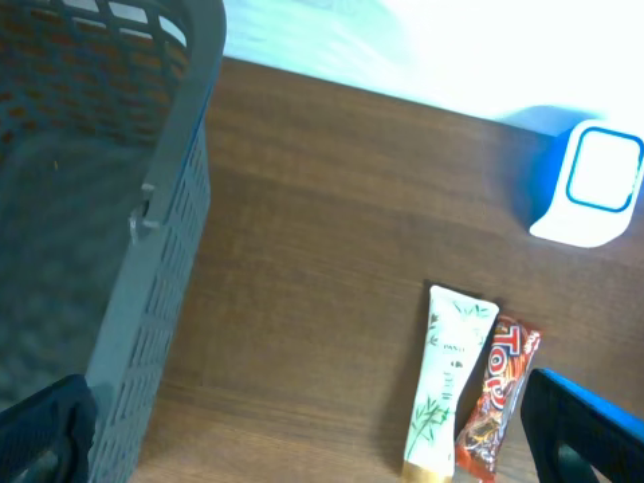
If you measured from the camera, would the surface at (455, 384) or the surface at (511, 181) be closer?
Answer: the surface at (455, 384)
Let me know the depth of the surface at (67, 144).
Answer: ~0.485 metres
Say which is nearer to the lens: the surface at (428, 197) or the surface at (36, 22).
Answer: the surface at (36, 22)
Please report the distance between the lens and the surface at (476, 381).
Answer: ~0.490 metres
What depth does the camera see the surface at (270, 222) at?
Answer: ~0.518 metres
Estimate the real-world distance between the surface at (476, 381) and the surface at (428, 197).
Answer: ~0.222 metres
